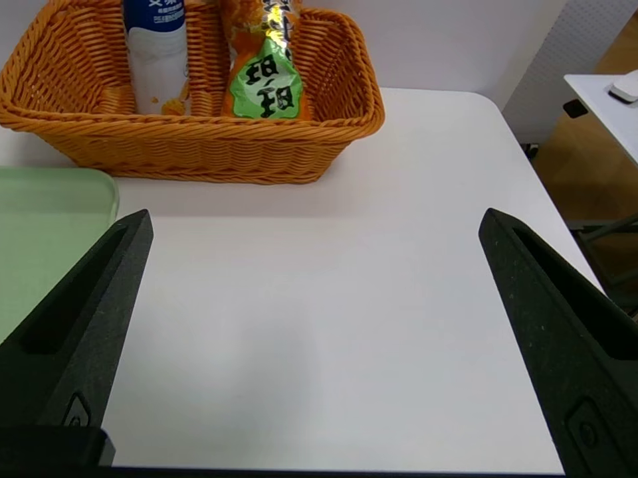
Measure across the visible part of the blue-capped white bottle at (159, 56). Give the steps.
Actual size ≈ 4.6 cm
Edge pixels: (129, 59), (187, 54)
Apparent size = √((187 − 129)² + (59 − 54)²) = 58 px
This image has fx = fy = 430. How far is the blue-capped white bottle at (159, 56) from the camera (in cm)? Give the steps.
Depth = focal length × actual size ÷ apparent size = 430 × 4.6 ÷ 58 = 34.1 cm
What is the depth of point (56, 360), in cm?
7.6
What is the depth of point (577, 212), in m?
1.486
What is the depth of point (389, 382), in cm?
28.9
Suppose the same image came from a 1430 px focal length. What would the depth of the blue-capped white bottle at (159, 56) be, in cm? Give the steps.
Depth = focal length × actual size ÷ apparent size = 1430 × 4.6 ÷ 58 = 113.4 cm
